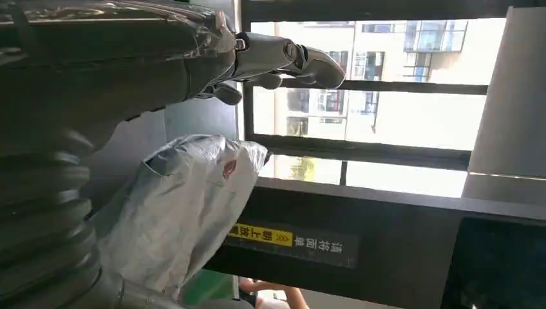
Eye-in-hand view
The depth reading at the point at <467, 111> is 2.09 m.
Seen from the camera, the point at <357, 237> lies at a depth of 0.33 m.
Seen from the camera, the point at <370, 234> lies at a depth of 0.32 m.
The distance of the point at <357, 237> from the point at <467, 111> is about 2.28 m.
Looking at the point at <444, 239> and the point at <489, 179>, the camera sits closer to the point at <444, 239>.
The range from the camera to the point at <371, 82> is 2.23 m.
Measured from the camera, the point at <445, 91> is 2.10 m away.
